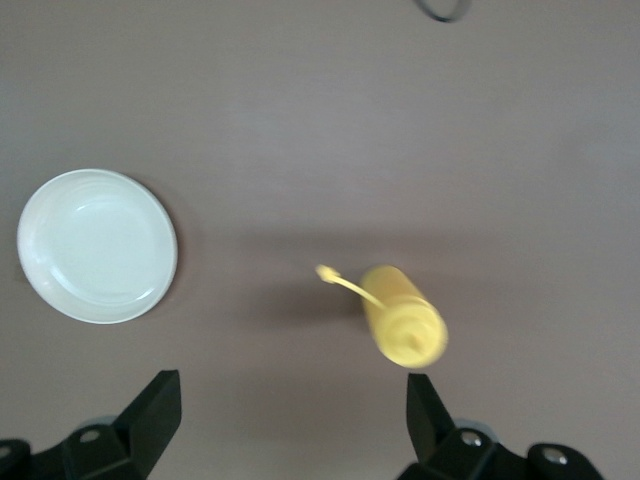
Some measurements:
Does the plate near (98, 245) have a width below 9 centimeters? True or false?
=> False
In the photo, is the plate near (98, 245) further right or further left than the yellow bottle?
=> Left
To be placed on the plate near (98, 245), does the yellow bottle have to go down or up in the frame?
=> Up
